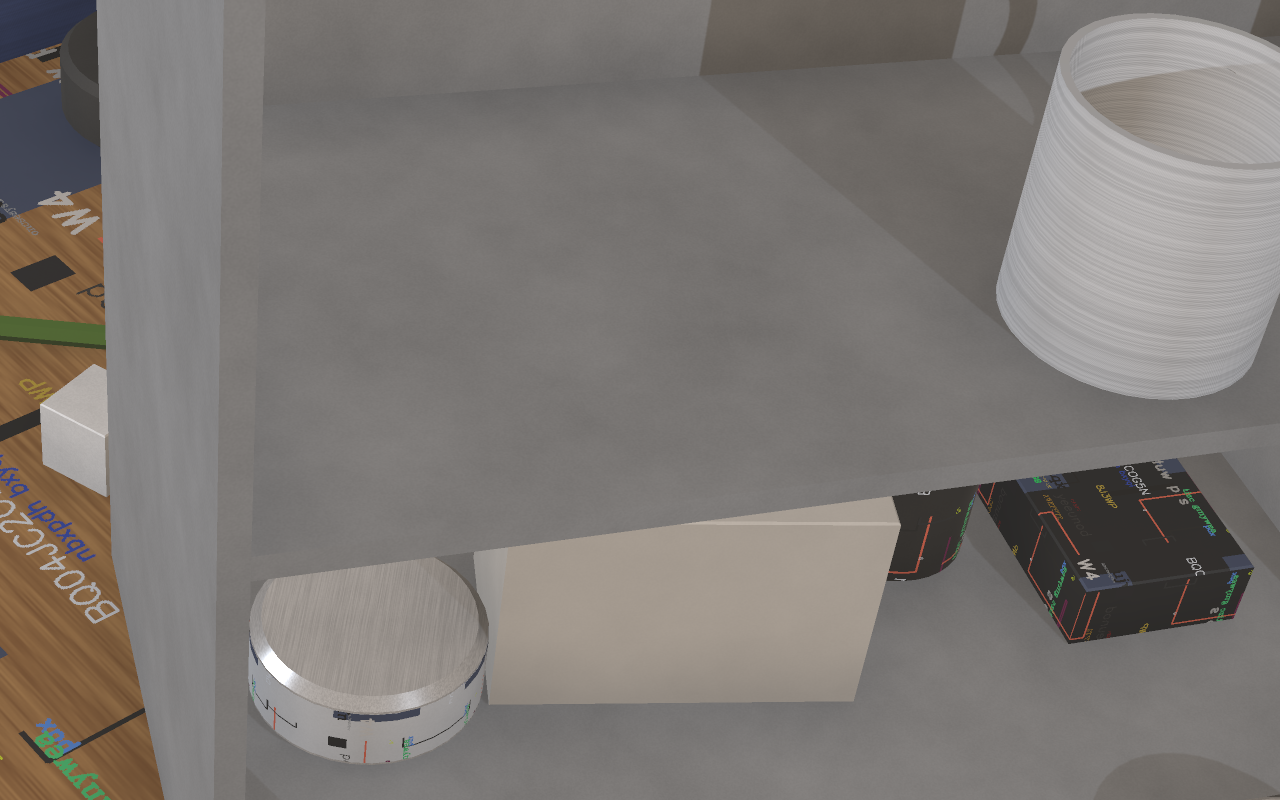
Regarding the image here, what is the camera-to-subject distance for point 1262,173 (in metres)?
0.669

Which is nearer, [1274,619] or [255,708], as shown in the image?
[255,708]

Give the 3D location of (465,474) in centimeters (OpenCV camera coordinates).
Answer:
(-4.9, 2.1, 65.5)

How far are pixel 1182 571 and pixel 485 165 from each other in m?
0.328

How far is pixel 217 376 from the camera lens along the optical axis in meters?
0.578

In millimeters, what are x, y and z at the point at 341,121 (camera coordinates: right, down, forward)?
(-100, -94, 782)

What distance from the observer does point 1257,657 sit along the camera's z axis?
0.918 meters

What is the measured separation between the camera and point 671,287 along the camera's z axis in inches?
28.91

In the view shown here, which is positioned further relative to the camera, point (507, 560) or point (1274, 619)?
point (1274, 619)

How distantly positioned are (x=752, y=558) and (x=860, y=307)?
0.388 feet

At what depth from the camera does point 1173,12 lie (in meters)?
0.885

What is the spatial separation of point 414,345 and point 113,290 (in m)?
0.143

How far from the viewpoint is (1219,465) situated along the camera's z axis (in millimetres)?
1008

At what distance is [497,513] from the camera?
64.4cm

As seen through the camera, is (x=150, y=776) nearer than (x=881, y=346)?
No

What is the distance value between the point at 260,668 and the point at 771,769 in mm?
187

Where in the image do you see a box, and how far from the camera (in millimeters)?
[1121,548], 912 millimeters

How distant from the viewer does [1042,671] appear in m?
0.897
